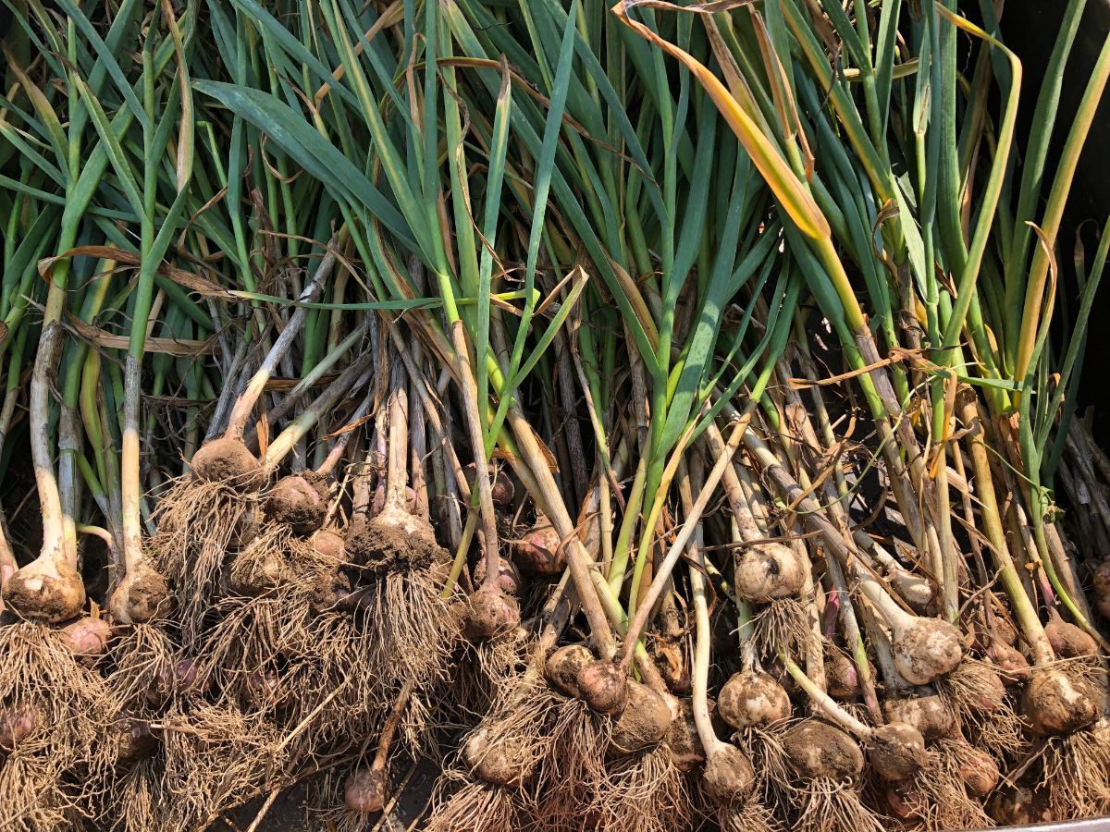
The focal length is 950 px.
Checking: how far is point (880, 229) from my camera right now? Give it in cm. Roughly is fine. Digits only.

71

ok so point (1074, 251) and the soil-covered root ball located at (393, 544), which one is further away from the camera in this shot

point (1074, 251)

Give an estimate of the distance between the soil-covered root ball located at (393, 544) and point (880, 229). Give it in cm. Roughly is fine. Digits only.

42

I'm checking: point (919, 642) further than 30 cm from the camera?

Yes

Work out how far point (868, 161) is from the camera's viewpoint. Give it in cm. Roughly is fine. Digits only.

70

